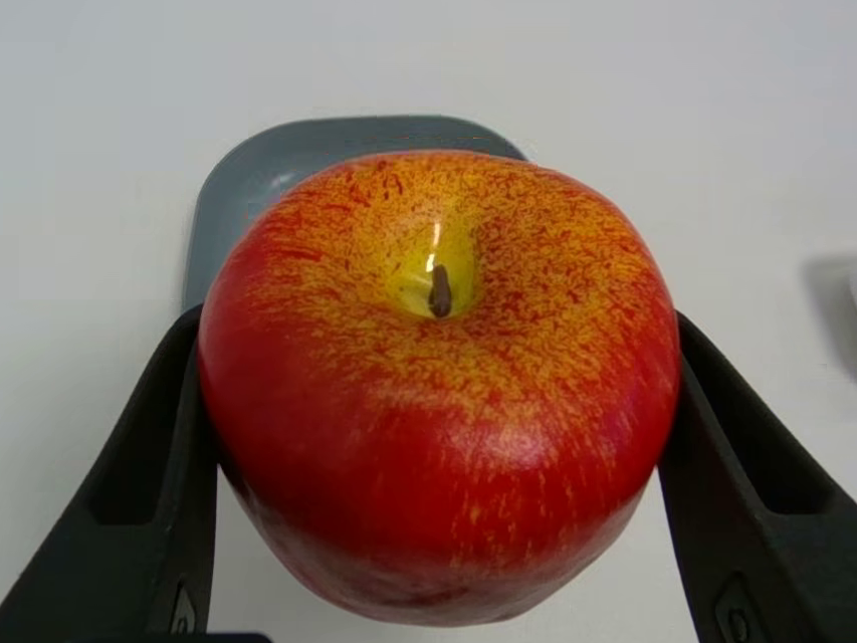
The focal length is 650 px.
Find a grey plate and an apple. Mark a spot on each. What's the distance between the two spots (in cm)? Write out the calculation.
Grey plate: at (289, 152), depth ≈ 27.8 cm
Apple: at (441, 341), depth ≈ 8.2 cm
Offset in the image plane ≈ 9.6 cm
Depth offset = 27.8 - 8.2 = 19.6 cm
Distance = √(offset in the image plane² + depth offset²) = √(9.6² + 19.6²) = 21.8 cm
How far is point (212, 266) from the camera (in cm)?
25.7
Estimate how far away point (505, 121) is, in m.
0.299
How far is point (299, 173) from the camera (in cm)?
28.1
